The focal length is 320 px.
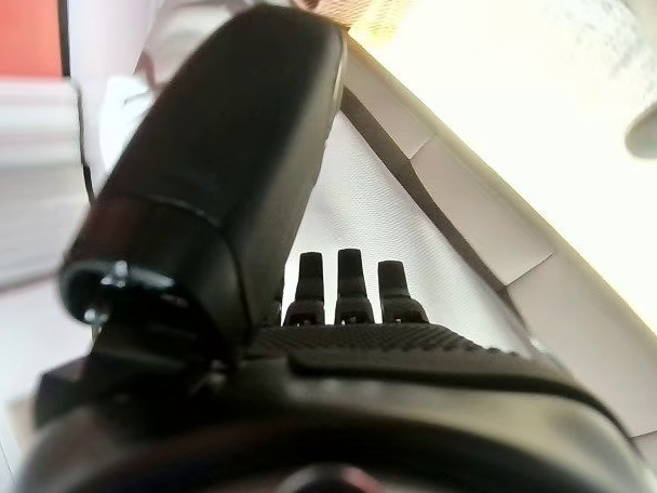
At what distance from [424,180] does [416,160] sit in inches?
1.22

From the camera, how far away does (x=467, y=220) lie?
452 mm

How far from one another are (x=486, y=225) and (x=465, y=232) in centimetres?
2.8

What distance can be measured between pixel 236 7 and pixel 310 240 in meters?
0.41

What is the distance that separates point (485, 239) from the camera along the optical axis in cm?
44.3

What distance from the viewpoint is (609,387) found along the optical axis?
1.267ft

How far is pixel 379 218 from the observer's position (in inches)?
16.26

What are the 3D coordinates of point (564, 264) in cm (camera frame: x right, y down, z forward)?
(28.4, 2.1, 41.6)

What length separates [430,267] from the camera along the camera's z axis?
39.2 centimetres

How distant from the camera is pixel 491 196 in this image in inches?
17.91

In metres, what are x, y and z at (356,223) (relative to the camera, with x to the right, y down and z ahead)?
(0.035, -0.030, 0.412)

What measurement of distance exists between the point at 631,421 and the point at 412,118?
0.45 metres

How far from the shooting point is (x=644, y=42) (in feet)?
1.59

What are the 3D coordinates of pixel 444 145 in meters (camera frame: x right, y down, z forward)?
(0.165, -0.145, 0.479)

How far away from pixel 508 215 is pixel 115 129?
55.6 cm

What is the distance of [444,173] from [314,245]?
216 millimetres

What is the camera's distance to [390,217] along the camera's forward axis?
0.41 m

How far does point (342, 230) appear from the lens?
40.9 cm
